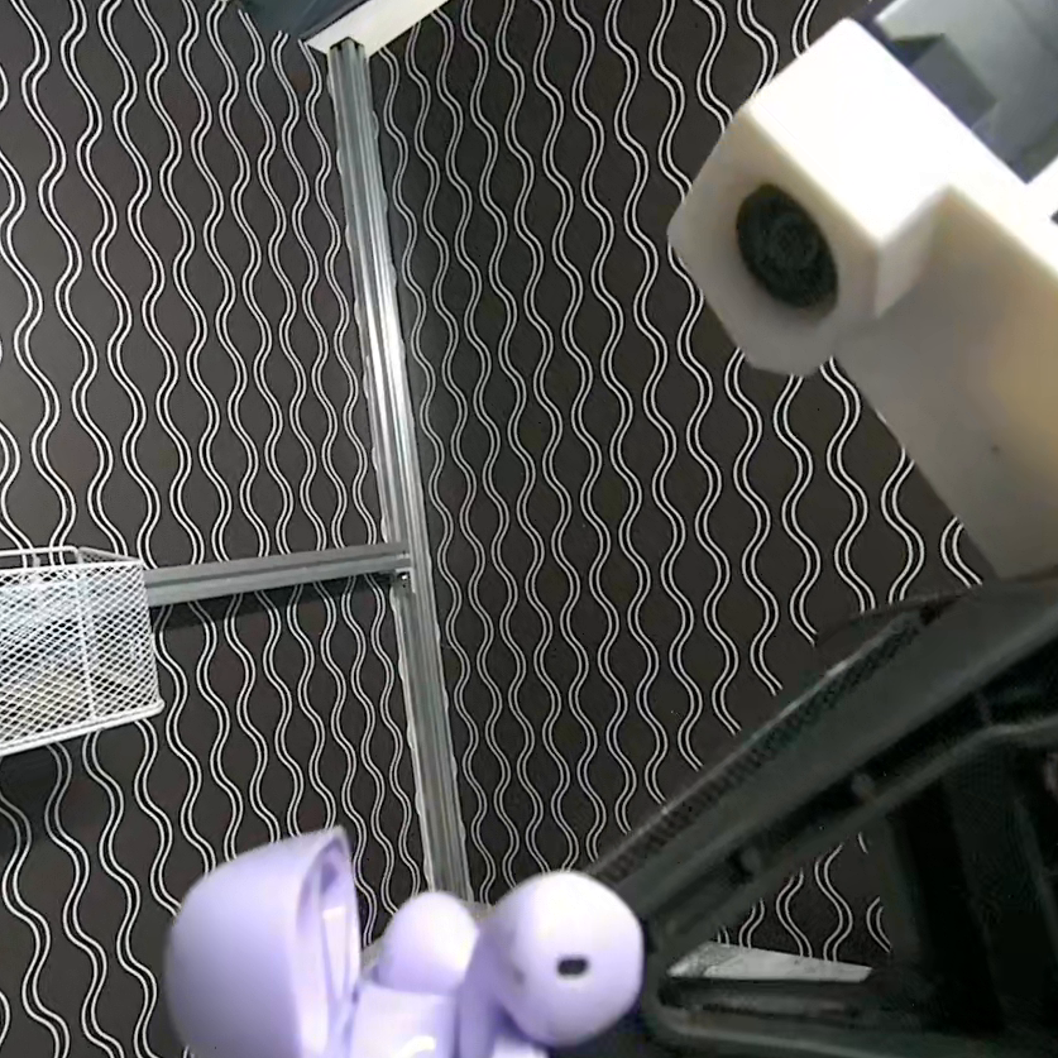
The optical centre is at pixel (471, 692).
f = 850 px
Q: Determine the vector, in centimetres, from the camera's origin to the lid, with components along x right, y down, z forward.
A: (-1.7, 2.6, 8.0)
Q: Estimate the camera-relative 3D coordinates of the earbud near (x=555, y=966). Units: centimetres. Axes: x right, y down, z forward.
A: (1.0, 2.9, 8.3)
